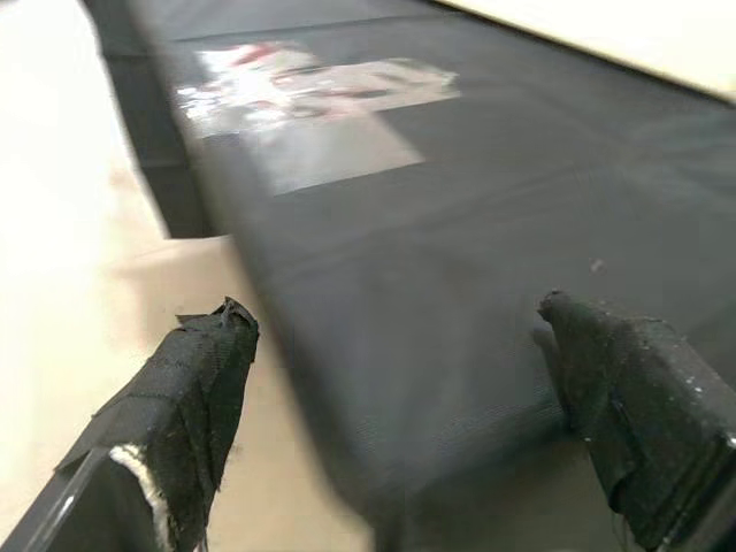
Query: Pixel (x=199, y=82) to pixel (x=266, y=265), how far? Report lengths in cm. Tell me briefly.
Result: The vector from pixel (x=199, y=82) to pixel (x=266, y=265) has a length of 16 cm.
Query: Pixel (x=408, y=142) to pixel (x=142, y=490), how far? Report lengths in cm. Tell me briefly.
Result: The vector from pixel (x=408, y=142) to pixel (x=142, y=490) has a length of 18 cm.
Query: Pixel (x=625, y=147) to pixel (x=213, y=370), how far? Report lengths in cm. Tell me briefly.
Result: The vector from pixel (x=625, y=147) to pixel (x=213, y=370) has a length of 22 cm.
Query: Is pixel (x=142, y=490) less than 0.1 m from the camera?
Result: Yes
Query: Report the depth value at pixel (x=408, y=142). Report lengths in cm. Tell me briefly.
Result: The range from the camera to pixel (x=408, y=142) is 21 cm.
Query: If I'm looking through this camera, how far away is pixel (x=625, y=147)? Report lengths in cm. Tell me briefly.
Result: Pixel (x=625, y=147) lies at roughly 22 cm from the camera.
